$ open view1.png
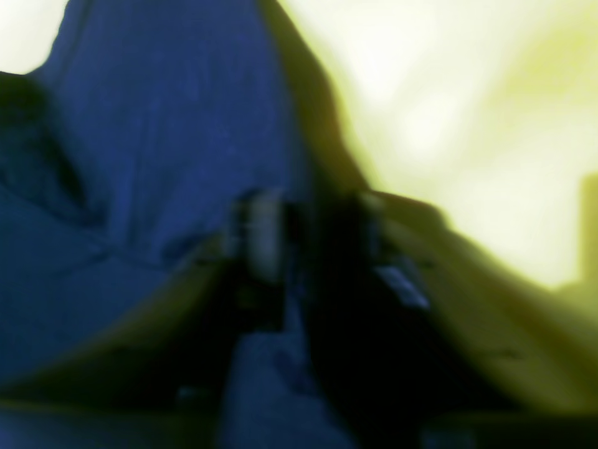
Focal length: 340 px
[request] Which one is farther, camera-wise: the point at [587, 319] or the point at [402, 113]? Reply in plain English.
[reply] It would be the point at [402, 113].
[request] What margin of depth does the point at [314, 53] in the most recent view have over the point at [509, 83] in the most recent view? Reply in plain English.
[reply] 2.6 cm more distance.
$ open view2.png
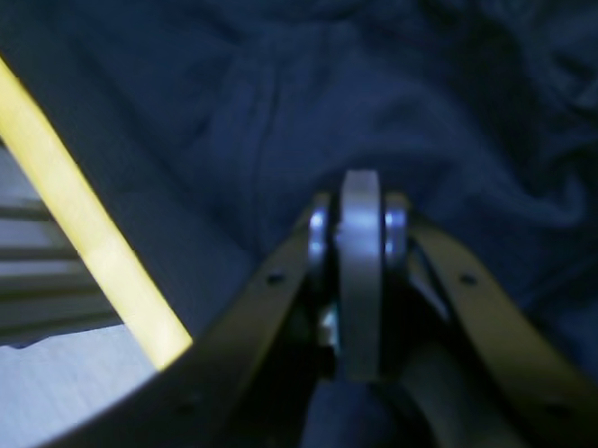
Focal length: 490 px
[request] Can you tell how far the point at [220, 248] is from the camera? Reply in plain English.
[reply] Close to 21.3 cm.
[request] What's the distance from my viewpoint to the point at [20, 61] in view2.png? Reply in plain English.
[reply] 25.5 cm from the camera.
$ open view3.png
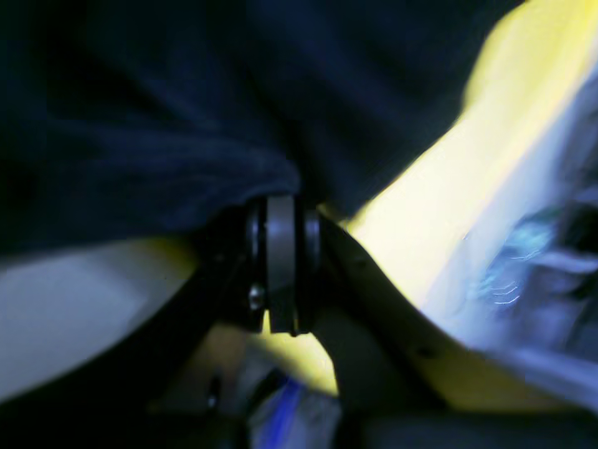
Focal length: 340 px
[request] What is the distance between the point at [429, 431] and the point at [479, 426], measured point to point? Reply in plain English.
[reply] Just about 0.6 cm.
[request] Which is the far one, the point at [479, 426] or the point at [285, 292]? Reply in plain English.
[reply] The farther one is the point at [285, 292].
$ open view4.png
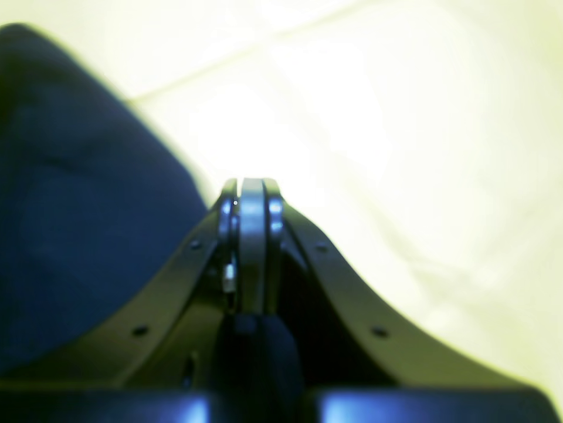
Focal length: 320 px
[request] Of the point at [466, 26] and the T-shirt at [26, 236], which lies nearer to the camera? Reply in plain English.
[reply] Closer: the T-shirt at [26, 236]
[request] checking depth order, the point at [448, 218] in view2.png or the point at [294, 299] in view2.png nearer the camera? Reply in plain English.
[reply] The point at [294, 299] in view2.png is closer.
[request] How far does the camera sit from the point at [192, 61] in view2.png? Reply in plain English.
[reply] Looks like 22.1 cm.
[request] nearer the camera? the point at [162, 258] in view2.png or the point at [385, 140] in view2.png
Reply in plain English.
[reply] The point at [385, 140] in view2.png, it seems.
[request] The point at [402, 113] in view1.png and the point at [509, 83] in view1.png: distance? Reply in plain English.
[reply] My estimate is 3.1 cm.
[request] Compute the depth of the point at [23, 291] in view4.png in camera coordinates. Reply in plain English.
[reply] Looks like 16.4 cm.
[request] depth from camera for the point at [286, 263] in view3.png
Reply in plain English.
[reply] Roughly 9.4 cm from the viewpoint.
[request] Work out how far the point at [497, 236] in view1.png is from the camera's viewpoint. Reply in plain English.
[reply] It's 9.5 cm away.
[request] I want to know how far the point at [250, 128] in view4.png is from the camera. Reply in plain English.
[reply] I'd estimate 22.0 cm.
